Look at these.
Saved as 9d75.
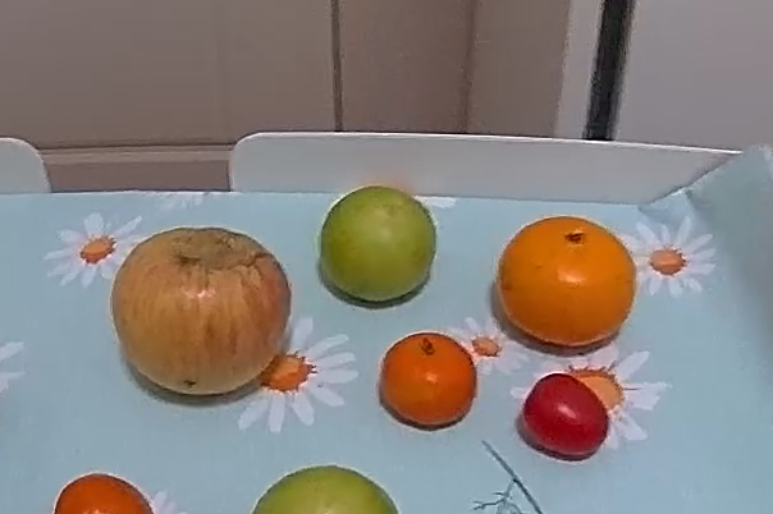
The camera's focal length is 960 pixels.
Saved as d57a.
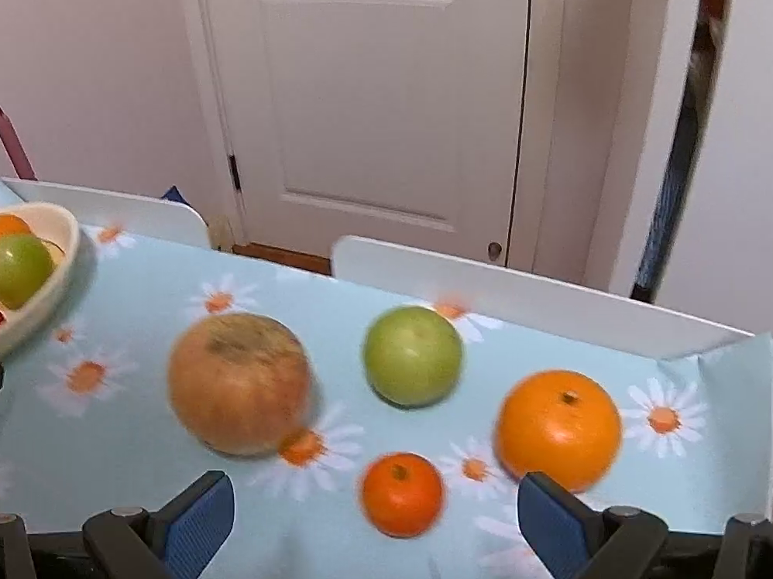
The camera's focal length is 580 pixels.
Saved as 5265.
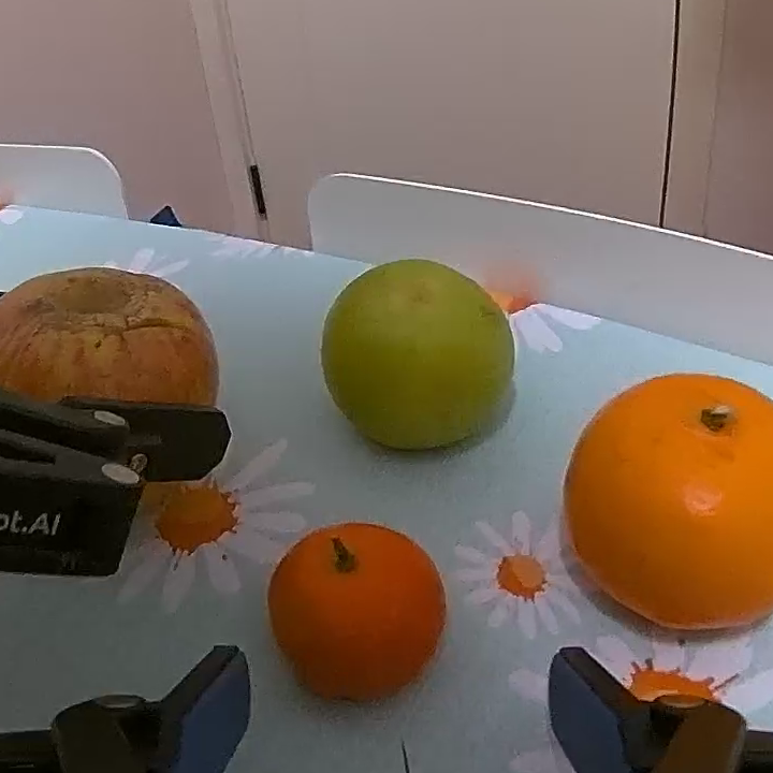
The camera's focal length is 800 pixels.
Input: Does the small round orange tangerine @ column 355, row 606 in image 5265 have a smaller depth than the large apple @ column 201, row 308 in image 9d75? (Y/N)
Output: Y
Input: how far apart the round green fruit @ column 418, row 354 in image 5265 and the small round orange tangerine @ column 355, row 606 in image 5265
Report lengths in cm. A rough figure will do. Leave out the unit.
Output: 7
